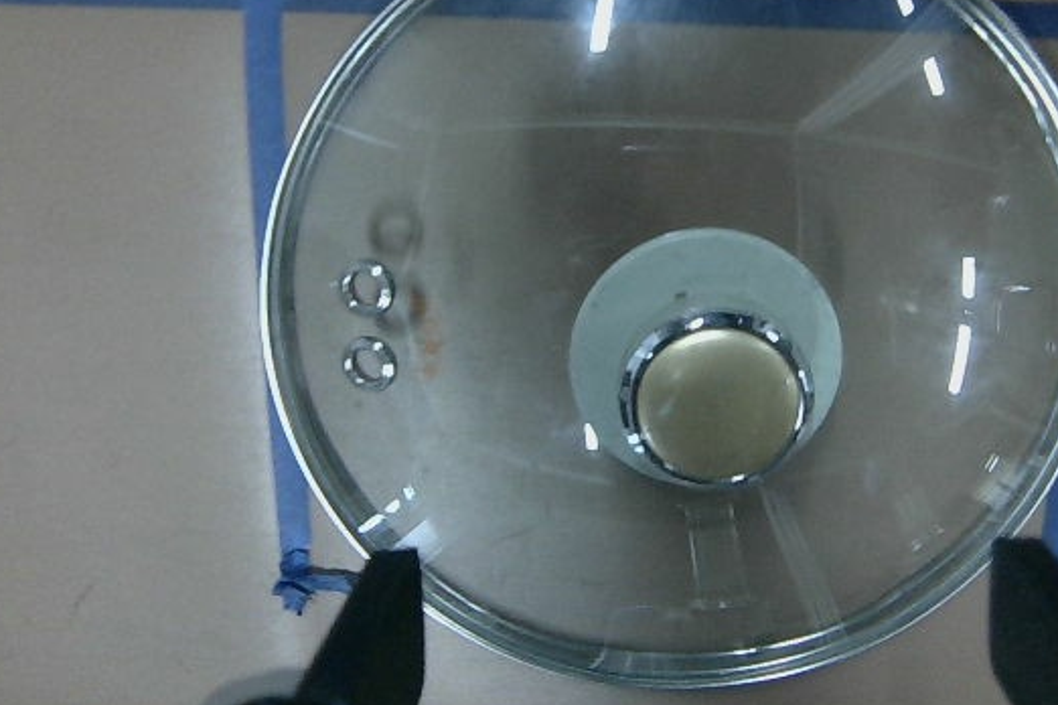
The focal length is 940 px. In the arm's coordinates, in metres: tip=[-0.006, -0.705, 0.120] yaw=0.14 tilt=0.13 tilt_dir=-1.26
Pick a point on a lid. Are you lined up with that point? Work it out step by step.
Lid: at (686, 254)
Where the gripper would land: (675, 432)
Offset right in the picture ≈ 0.005 m
Offset up in the picture ≈ 0.036 m
Picture right, in the arm's axes = (cos(yaw), sin(yaw)) = (cos(0.14), sin(0.14)) = (0.990, 0.140)
Picture up, in the arm's axes = (-sin(yaw), cos(yaw)) = (-0.140, 0.990)
Move = offset right · picture right + offset up · picture up = 0.005 · (0.990, 0.140) + 0.036 · (-0.140, 0.990) = (0.000, 0.036) m
Goal = tip + move = (-0.006, -0.705) + (0.000, 0.036) = (-0.006, -0.669) m
Length of the move = √(0.000² + 0.036²) = 0.036 m
Lined up (within 0.02 m)? 0.036 ≥ 0.02, so no
